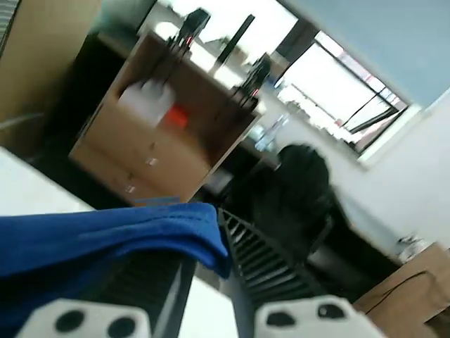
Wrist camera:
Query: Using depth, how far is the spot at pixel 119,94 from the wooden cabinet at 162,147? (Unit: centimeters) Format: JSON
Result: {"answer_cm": 39.0}
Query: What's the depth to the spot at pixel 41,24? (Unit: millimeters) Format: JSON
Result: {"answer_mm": 1396}
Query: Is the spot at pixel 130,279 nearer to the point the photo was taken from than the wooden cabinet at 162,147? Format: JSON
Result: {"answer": true}
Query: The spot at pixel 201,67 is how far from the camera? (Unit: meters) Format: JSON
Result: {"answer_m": 1.723}
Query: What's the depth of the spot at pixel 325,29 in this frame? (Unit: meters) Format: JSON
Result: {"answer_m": 2.330}
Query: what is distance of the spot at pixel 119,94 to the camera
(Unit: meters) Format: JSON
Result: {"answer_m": 1.709}
